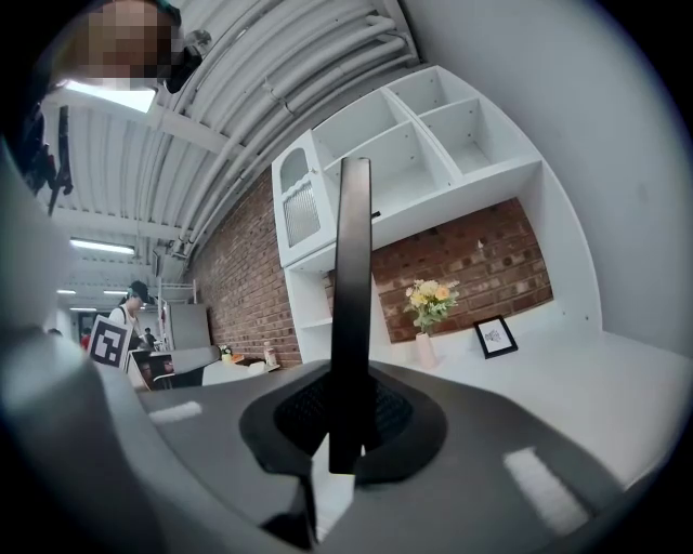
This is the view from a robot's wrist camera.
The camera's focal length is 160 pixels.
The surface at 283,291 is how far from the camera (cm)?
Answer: 109.9cm.
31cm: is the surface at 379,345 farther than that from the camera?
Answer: Yes.
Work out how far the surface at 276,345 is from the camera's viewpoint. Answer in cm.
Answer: 111.5cm.
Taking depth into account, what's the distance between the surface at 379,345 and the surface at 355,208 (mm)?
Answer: 530mm.
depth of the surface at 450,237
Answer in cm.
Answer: 62.3cm.
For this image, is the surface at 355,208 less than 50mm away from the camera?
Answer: No.
